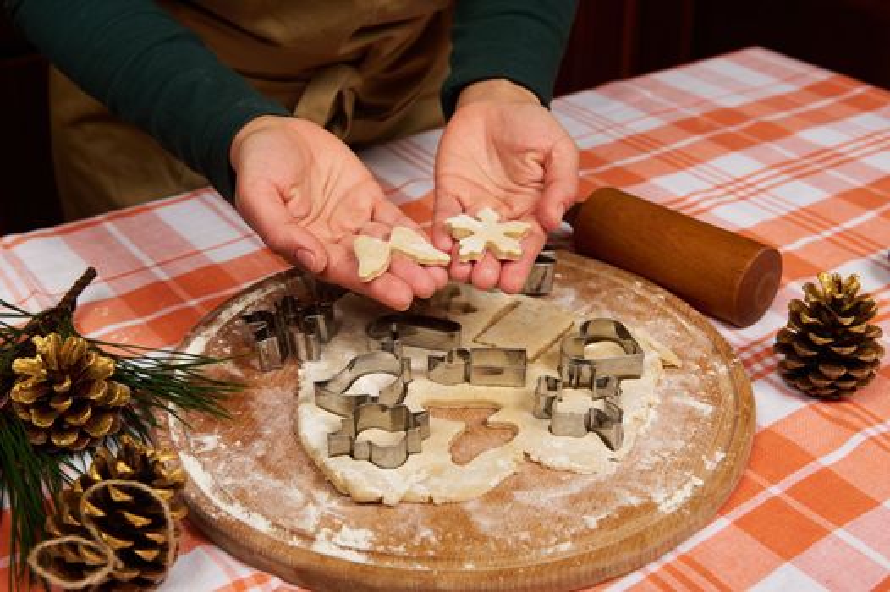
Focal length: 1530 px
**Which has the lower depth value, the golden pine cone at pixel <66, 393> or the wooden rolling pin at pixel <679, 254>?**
golden pine cone

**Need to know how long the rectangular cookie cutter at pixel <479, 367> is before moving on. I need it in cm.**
6.6

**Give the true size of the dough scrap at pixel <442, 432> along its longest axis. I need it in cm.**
21.7

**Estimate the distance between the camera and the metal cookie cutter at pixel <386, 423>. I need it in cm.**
96.1

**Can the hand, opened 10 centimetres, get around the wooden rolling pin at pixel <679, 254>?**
Yes.

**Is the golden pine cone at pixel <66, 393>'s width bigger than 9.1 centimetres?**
No.

